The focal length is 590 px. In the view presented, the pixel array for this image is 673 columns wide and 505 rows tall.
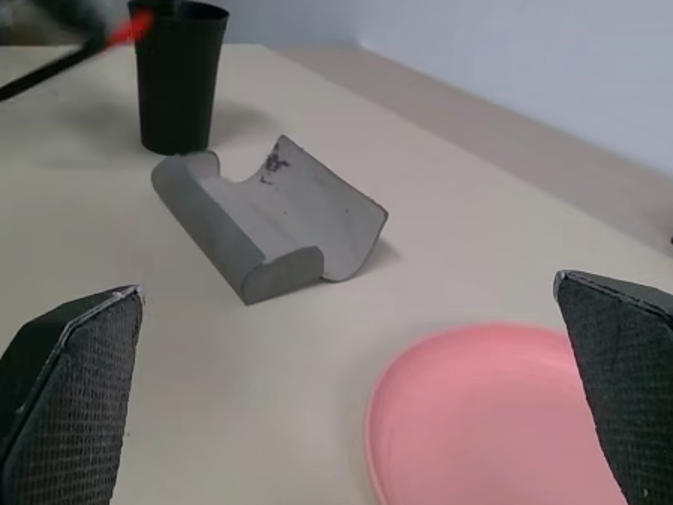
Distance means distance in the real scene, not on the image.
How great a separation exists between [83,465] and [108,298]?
0.025 m

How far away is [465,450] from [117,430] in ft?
0.785

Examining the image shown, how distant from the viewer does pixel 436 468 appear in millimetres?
279

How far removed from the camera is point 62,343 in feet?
0.225

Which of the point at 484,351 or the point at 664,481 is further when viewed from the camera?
the point at 484,351

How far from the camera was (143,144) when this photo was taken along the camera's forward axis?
522mm

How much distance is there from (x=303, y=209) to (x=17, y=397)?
0.409 metres

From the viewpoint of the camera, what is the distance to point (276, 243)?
421mm

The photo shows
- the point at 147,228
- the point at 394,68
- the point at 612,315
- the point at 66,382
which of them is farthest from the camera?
the point at 394,68

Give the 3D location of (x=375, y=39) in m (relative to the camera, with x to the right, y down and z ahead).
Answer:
(0.061, -0.341, 0.963)

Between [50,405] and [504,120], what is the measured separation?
2.480 ft

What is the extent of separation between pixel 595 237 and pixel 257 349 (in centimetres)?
32.9

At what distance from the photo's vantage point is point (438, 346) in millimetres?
330

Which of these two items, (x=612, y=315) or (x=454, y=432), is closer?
(x=612, y=315)

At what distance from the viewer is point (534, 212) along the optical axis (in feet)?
1.780

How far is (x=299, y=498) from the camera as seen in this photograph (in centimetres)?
25.8

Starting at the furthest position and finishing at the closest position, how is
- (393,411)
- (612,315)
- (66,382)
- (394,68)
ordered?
(394,68) > (393,411) > (612,315) > (66,382)

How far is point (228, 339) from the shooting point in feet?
1.113

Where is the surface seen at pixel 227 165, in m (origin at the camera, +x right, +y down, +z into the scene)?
(-0.098, -0.077, 0.522)

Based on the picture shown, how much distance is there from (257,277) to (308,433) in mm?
105

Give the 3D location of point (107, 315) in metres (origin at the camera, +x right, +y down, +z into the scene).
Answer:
(-0.033, 0.009, 0.081)

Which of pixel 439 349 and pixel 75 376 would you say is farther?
pixel 439 349

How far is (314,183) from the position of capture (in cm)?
46.6
